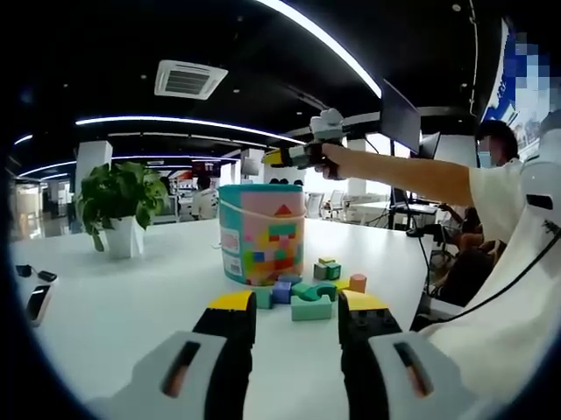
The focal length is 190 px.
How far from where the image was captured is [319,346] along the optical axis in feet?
0.62

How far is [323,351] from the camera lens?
180 mm

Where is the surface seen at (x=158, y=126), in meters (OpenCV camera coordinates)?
(-3.422, -2.208, 3.411)

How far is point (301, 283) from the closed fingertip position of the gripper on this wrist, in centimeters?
20.0

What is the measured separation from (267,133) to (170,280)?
493.3 centimetres

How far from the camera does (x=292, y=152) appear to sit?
37.4 centimetres

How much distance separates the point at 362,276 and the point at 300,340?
167mm

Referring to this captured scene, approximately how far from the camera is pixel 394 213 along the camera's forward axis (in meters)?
1.08

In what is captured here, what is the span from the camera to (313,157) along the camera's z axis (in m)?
0.38

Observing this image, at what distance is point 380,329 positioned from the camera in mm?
65

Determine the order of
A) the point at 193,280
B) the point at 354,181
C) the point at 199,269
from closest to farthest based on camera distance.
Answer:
the point at 193,280 < the point at 199,269 < the point at 354,181

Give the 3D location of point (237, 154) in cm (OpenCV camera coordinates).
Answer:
(-192.2, -206.6, 611.3)

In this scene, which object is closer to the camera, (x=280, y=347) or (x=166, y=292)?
(x=280, y=347)

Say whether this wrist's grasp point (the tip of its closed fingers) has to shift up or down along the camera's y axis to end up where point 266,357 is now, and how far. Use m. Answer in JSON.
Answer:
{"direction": "down", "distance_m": 0.121}

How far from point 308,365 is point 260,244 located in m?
0.23

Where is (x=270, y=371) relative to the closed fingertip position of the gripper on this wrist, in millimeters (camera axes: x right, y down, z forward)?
(-22, 124, 23)

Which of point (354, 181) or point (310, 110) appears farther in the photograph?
point (354, 181)

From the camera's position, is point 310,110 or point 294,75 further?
point 310,110

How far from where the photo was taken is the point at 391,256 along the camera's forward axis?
1.609ft

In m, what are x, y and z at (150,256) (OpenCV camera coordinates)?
(-0.444, 0.137, 0.442)

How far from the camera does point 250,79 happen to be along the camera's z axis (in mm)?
2459

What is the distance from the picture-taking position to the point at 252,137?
543.4cm

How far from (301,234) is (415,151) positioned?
125.9 cm

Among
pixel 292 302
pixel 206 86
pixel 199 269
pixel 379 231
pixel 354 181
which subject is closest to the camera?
pixel 292 302

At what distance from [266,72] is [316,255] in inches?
118.26

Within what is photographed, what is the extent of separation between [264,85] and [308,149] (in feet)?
10.59

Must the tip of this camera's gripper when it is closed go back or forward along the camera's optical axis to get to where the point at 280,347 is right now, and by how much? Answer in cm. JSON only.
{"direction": "forward", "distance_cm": 6.4}
